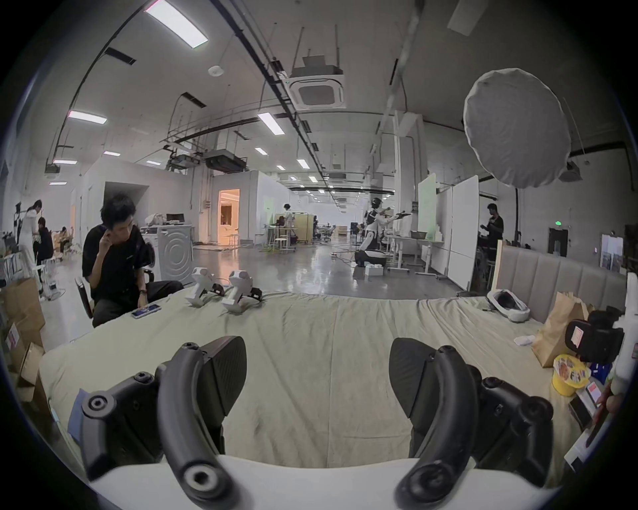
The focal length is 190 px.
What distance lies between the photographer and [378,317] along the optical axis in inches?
29.66

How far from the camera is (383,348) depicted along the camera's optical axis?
1.751 ft

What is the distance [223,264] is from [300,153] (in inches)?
208.07

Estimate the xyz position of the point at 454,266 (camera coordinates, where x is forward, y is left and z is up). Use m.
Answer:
(2.724, -2.354, -0.170)

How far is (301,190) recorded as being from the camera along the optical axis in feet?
23.231

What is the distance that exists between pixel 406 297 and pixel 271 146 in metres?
7.062

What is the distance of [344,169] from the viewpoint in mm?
7210

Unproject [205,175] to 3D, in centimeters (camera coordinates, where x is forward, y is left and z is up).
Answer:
(606.9, 441.9, 314.0)

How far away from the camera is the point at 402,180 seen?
5.309m

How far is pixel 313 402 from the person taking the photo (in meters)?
0.328

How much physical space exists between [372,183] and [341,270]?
181.19 inches

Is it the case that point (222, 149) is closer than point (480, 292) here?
No

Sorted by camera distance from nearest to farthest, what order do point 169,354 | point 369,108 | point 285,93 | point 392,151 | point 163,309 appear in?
point 169,354, point 163,309, point 285,93, point 369,108, point 392,151

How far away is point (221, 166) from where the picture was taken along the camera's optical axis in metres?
5.795

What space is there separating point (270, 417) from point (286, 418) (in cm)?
3.0

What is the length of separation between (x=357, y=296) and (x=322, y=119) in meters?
6.212

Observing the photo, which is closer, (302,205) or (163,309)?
(163,309)

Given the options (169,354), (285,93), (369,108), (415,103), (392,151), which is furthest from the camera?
(392,151)

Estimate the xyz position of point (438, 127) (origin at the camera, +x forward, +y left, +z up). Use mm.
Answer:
(4868, -4353, 4698)

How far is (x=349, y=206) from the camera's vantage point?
695.4 cm

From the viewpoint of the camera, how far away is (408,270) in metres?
3.677

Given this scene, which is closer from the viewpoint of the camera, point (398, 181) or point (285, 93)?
point (285, 93)

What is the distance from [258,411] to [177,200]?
7.730 m
